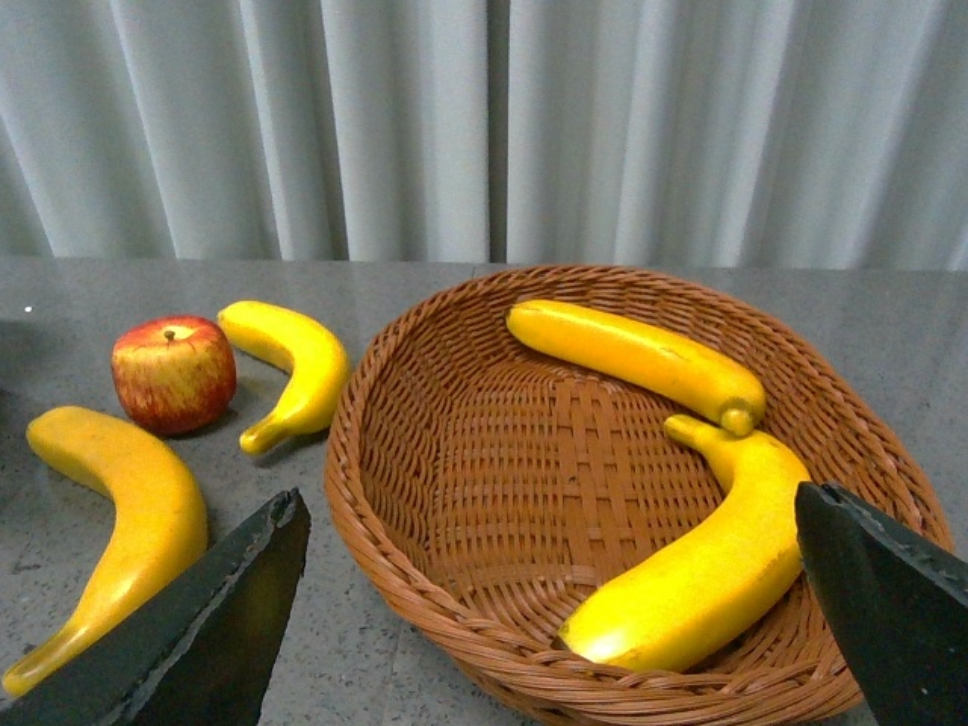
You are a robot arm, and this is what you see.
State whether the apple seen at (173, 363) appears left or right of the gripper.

left

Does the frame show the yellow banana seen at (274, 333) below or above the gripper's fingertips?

above

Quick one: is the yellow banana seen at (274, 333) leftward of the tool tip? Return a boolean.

true

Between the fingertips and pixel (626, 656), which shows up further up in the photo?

the fingertips

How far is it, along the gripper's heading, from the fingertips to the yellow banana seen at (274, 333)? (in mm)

308 mm

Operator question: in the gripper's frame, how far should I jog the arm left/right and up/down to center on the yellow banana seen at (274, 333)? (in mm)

left: 159 mm; down: 122 mm

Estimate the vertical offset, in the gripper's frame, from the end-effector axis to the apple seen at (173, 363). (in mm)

down: 103 mm

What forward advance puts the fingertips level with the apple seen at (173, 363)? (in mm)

230 mm

